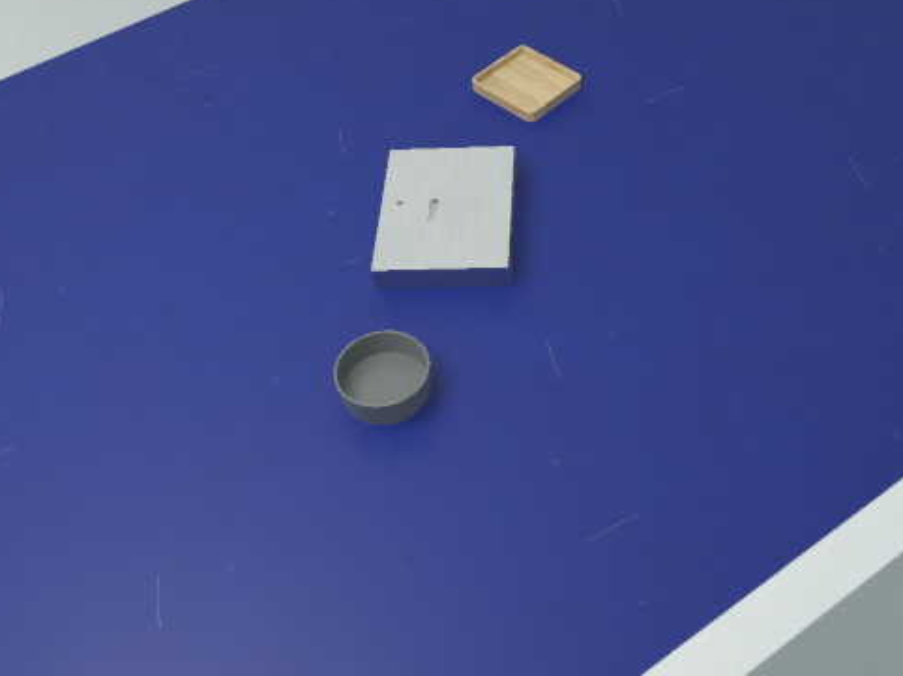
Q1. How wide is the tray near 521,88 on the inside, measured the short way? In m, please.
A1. 0.066 m

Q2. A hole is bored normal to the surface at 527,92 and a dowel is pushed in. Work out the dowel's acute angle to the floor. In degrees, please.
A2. 90°

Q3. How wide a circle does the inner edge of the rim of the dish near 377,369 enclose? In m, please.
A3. 0.066 m

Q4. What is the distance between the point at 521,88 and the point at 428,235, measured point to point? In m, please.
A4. 0.219 m

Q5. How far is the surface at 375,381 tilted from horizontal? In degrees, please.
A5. 0°

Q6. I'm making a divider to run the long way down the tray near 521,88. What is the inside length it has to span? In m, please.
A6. 0.074 m

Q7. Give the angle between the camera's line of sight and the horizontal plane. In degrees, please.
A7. 50°

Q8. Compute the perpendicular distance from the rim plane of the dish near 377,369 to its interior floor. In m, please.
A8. 0.021 m

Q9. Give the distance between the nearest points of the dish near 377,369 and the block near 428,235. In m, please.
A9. 0.064 m

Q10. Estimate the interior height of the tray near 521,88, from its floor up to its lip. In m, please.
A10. 0.008 m

